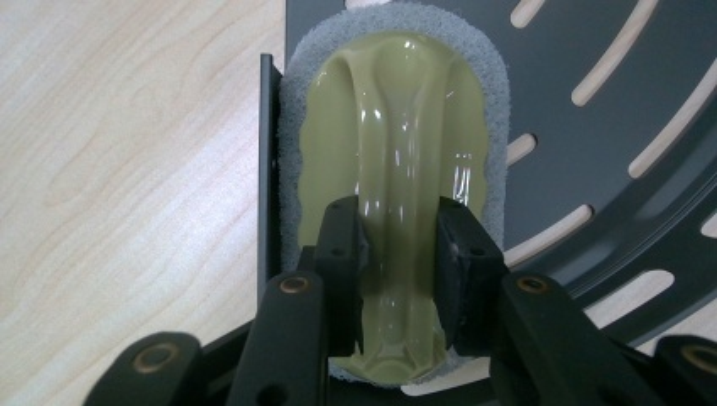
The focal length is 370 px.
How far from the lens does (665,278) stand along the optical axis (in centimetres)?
16.4

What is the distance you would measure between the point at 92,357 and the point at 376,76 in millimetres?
172

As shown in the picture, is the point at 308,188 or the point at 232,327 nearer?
the point at 308,188

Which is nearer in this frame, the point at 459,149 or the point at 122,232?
the point at 459,149

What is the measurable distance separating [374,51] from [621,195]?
0.13m

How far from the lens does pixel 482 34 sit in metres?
0.12

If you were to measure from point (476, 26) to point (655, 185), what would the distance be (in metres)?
0.10

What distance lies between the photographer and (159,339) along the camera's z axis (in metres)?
0.06

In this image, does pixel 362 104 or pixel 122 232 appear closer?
pixel 362 104

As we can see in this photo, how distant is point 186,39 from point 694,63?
20.4 centimetres

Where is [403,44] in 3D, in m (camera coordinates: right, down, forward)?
(0.011, -0.040, 0.091)

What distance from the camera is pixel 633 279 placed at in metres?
0.15

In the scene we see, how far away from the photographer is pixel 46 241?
151mm

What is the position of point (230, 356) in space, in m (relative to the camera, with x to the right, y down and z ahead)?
(-0.024, 0.029, 0.069)

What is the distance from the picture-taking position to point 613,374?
0.167 feet

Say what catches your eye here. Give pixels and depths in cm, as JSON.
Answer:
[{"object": "rack", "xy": [609, 170], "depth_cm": 15.5}]

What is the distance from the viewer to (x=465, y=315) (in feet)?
0.26

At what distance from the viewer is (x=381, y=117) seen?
0.298ft
